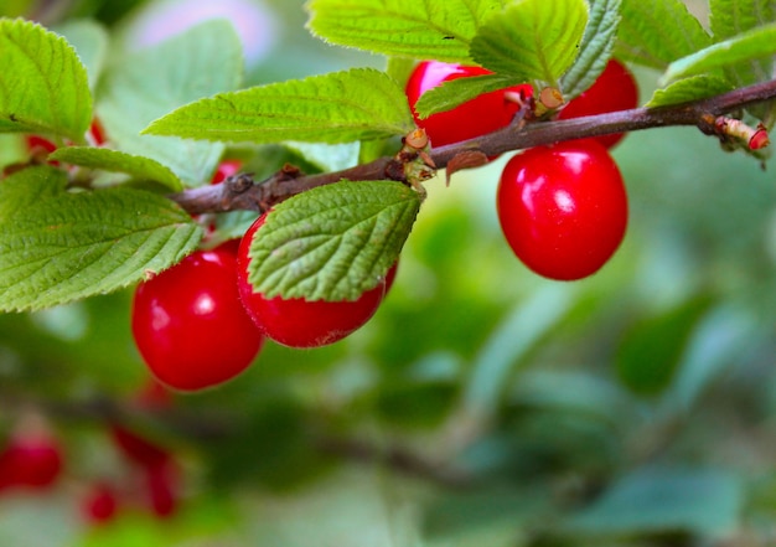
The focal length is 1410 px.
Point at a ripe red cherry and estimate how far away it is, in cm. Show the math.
Position in the image: (301, 310)
Endpoints: (238, 284), (357, 328)
Size in the image = √((357 - 238)² + (328 - 284)²) = 127 px
Real size ≈ 1.2 cm
Distance = focal length · real size / size in the image = 1410 · 1.2 / 127 = 13.3 cm
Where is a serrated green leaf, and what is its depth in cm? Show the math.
Position in the image: (298, 111)
Endpoints: (144, 130), (407, 103)
Size in the image = √((407 - 144)² + (130 - 103)²) = 264 px
Real size ≈ 2.4 cm
Distance = focal length · real size / size in the image = 1410 · 2.4 / 264 = 12.8 cm
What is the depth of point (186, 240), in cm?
13.8
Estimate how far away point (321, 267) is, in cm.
12.3
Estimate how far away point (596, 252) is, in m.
0.136
